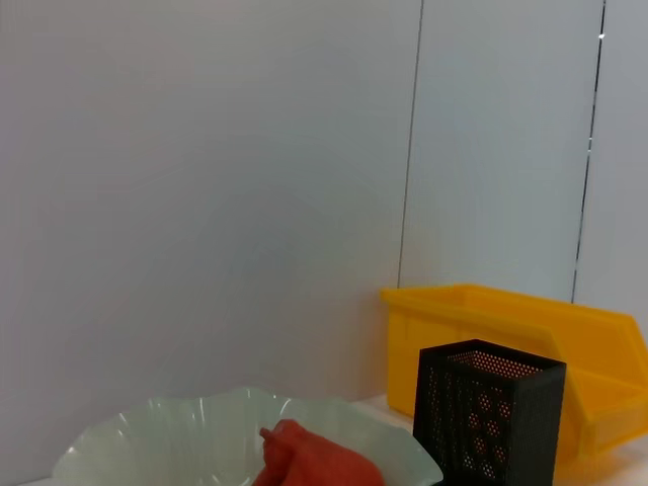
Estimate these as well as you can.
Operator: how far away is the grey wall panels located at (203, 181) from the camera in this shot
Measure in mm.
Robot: 493 mm.
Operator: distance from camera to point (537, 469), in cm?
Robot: 40.4 cm.
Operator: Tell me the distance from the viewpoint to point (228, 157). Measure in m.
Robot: 0.506 m.
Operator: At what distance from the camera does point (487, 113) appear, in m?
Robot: 0.740 m.
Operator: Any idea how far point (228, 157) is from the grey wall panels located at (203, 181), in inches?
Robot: 1.2 in.
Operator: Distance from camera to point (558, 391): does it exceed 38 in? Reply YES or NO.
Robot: NO.
